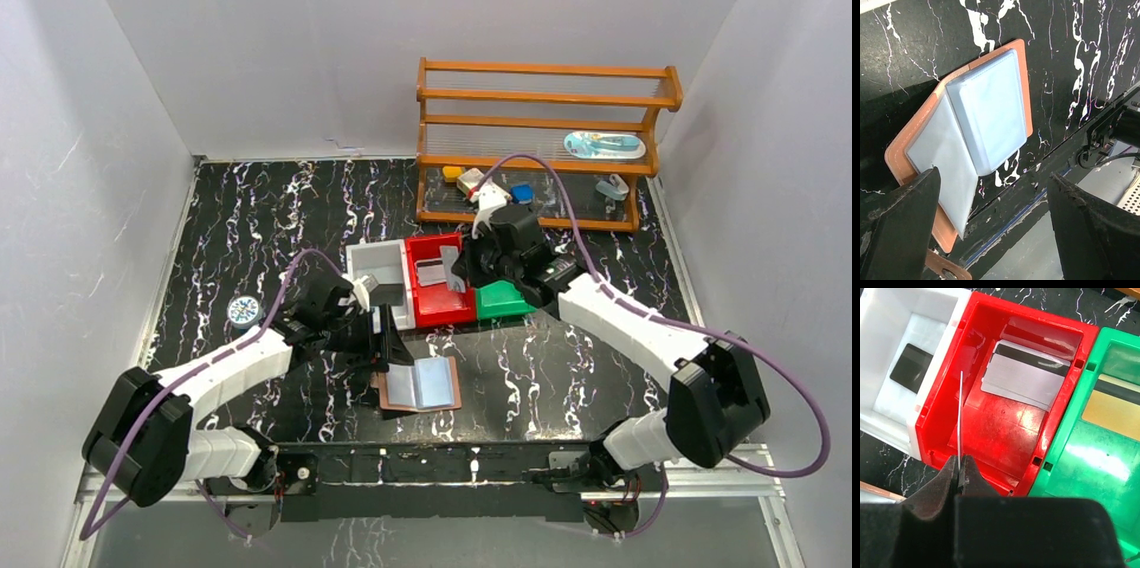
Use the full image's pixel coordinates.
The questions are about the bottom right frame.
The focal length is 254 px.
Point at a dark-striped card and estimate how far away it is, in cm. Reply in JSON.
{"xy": [912, 364], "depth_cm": 33.1}
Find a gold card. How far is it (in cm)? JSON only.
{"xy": [1132, 411], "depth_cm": 26.1}
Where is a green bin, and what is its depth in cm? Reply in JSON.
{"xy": [1099, 464], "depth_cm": 26.7}
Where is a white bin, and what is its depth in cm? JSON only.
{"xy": [865, 358], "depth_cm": 29.9}
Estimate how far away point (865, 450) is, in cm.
34.6
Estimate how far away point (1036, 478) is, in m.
0.209
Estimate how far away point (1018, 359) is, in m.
0.294
